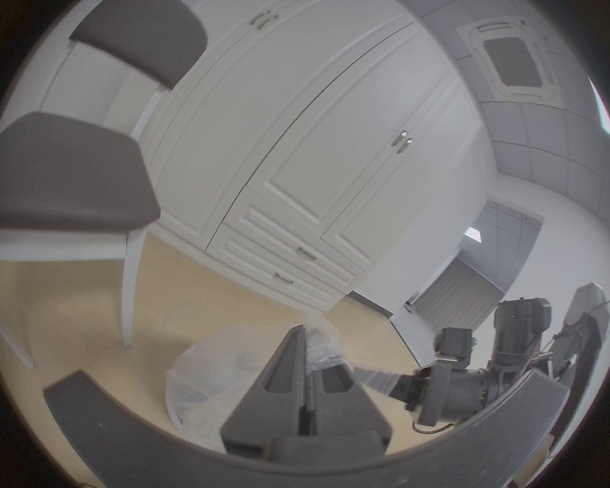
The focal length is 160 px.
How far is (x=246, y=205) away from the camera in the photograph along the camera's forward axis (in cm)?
63.5

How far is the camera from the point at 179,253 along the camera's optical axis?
66.6 cm

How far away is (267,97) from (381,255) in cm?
92.3

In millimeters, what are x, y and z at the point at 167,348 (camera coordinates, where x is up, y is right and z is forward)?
(-307, -404, 346)

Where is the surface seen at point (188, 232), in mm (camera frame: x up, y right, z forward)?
(55, -515, 638)

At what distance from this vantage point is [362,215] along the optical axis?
2.473ft

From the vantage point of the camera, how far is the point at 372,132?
58.3 centimetres

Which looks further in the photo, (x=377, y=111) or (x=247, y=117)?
(x=377, y=111)

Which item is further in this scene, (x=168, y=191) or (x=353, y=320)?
(x=353, y=320)

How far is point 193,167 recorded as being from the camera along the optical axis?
528 mm

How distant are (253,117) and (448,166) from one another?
1.04 metres

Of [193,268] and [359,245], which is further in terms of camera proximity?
[359,245]

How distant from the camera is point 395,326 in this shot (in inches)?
81.27

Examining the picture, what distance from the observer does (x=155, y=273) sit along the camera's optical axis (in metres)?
0.50

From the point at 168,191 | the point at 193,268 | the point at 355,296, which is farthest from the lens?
the point at 355,296

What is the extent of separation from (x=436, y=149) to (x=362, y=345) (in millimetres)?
1385

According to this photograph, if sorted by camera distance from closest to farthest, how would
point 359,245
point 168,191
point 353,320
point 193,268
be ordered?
point 168,191 < point 193,268 < point 359,245 < point 353,320

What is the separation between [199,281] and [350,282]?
78.4 cm

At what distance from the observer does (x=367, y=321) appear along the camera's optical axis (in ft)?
5.11

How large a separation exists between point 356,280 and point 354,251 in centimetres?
20.2

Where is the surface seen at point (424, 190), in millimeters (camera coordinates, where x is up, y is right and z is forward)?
(297, 657, 745)

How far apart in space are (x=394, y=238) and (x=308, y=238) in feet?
1.61

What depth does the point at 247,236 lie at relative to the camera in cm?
69.5
